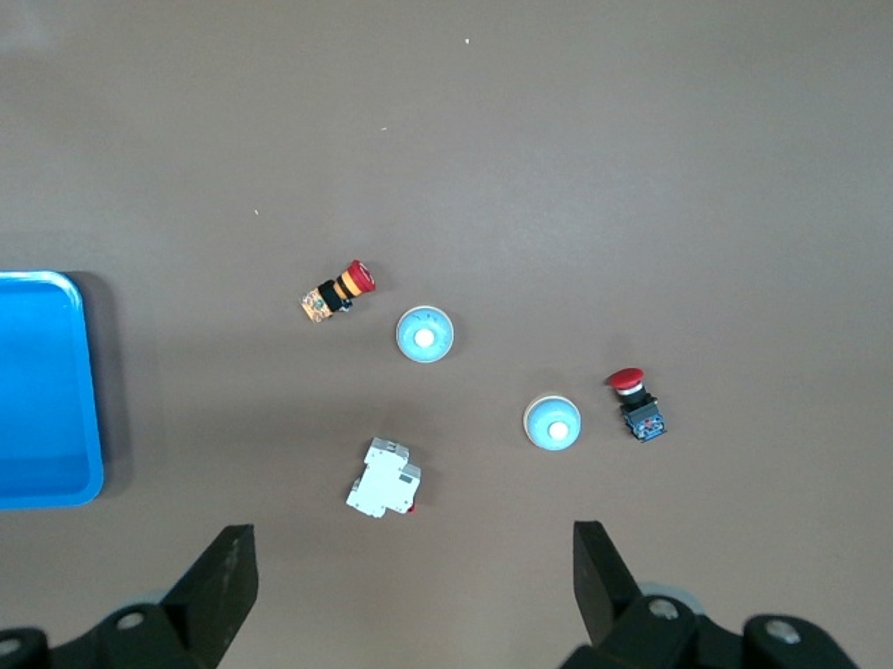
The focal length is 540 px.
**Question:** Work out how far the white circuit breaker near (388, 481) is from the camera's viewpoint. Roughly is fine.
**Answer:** 0.59 m

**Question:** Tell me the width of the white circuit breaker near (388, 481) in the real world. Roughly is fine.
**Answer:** 0.06 m

